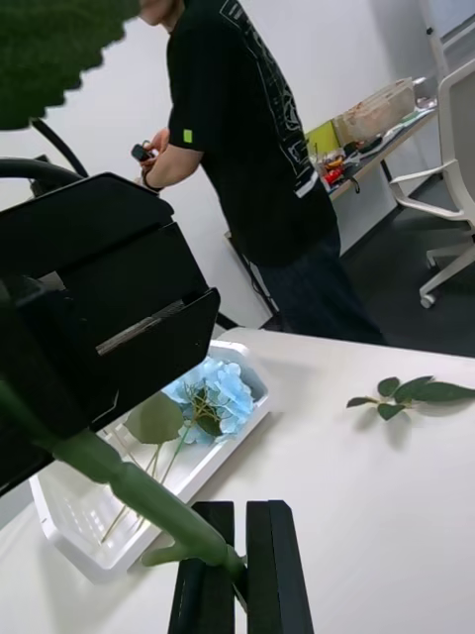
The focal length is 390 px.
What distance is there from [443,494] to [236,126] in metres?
0.81

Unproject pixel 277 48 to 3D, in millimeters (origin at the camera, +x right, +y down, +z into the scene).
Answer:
(279, -1672, 2382)

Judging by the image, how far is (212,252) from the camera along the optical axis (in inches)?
94.44

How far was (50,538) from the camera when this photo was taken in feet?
1.52

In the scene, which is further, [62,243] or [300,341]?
[300,341]

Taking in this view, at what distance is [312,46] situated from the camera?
250.0 cm

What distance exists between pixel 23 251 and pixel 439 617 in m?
0.39

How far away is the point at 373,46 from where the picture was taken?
107.93 inches

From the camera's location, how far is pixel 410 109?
2.29 m

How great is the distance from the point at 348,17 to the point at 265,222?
251.6cm

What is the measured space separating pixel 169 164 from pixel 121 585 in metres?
0.81

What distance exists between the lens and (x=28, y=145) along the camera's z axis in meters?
1.75

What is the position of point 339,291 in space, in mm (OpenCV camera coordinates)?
(294, -73, 1067)

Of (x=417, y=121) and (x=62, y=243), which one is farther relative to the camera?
(x=417, y=121)

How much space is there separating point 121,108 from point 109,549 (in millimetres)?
2083

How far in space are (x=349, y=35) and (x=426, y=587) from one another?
10.585 feet

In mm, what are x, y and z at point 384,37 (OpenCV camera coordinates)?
(1096, -2028, 2773)

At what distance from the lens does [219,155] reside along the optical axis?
0.93 metres

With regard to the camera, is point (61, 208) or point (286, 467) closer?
point (61, 208)

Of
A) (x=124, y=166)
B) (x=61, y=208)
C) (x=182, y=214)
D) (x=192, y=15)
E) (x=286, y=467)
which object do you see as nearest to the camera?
(x=61, y=208)

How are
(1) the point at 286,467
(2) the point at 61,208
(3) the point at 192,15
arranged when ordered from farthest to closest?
(3) the point at 192,15
(1) the point at 286,467
(2) the point at 61,208

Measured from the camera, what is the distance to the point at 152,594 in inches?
18.29

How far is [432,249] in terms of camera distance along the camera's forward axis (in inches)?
92.04
